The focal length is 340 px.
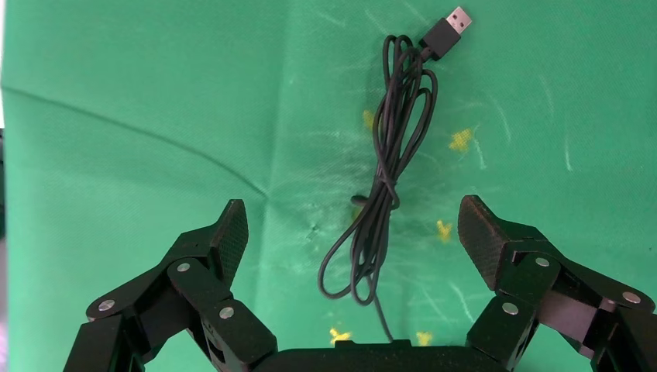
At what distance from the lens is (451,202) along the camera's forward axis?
0.220 m

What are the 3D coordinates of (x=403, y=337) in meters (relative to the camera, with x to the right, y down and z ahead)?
(0.051, 0.105, 0.239)

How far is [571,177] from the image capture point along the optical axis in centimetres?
22.0

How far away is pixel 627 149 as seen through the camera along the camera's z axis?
0.714 feet

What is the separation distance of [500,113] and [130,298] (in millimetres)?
214

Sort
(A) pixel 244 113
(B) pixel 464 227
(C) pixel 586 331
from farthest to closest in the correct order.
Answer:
1. (A) pixel 244 113
2. (B) pixel 464 227
3. (C) pixel 586 331

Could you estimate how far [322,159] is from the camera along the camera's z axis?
0.211 metres

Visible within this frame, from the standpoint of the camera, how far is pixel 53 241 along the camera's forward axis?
214 millimetres

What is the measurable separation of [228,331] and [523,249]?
91mm

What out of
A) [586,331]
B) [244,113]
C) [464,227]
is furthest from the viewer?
[244,113]

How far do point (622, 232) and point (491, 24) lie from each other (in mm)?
167

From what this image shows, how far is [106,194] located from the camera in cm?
21.0

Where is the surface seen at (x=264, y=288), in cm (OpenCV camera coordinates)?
(-4.4, 6.6, 22.6)

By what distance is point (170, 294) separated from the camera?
98mm

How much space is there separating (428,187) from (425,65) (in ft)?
0.245

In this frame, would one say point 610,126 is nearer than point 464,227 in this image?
No

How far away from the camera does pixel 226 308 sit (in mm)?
83

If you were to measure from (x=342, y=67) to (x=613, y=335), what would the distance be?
0.173 meters

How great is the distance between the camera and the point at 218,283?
0.092 m

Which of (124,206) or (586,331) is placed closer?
(586,331)

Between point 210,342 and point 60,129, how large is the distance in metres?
0.194

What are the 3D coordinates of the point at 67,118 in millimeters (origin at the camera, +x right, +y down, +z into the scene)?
(-157, -43, 200)

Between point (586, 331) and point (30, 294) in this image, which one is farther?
point (30, 294)
